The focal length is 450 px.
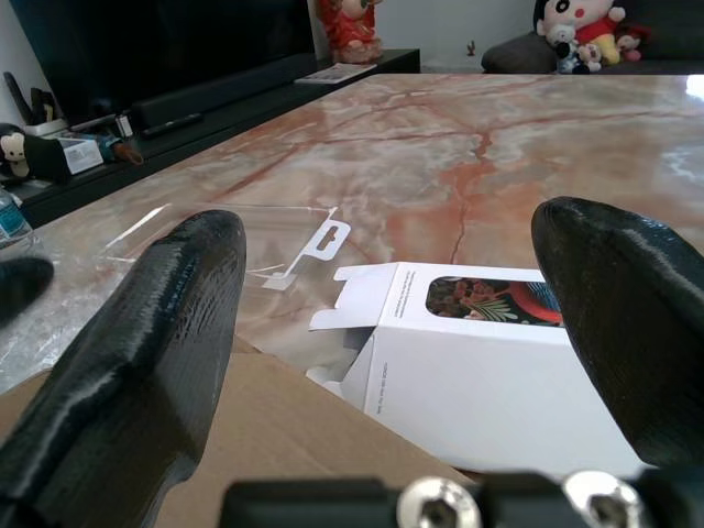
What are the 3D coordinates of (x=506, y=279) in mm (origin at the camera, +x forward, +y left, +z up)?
(253, -90, -12)

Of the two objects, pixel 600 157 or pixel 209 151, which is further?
pixel 209 151

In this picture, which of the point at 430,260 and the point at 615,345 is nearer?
the point at 615,345

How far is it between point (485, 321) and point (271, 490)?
18.6cm

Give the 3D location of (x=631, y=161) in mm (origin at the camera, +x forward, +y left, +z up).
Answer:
(453, -293, 101)

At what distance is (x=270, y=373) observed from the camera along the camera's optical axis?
0.22 metres

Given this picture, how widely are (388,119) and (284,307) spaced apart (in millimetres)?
458

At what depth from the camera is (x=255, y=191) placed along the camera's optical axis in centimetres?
49.3

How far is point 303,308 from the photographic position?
0.31 m

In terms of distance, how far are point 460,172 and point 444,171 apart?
0.056 ft

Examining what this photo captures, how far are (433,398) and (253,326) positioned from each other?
147 mm

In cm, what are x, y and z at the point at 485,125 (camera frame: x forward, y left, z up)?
(58.8, -18.3, 17.7)

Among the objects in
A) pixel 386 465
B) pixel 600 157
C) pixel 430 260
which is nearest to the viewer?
pixel 386 465

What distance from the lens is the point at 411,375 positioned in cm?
20.3

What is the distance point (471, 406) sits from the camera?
0.18 metres

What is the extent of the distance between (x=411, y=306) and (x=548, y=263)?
0.15 m

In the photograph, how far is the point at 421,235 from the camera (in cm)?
37.0

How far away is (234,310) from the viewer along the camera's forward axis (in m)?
0.09

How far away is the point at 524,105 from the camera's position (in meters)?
0.67

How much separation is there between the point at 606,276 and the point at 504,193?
368 mm

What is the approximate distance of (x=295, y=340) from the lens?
0.28 m

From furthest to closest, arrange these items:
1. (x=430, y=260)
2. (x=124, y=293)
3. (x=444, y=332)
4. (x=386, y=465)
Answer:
1. (x=430, y=260)
2. (x=444, y=332)
3. (x=386, y=465)
4. (x=124, y=293)

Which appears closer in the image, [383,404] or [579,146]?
[383,404]
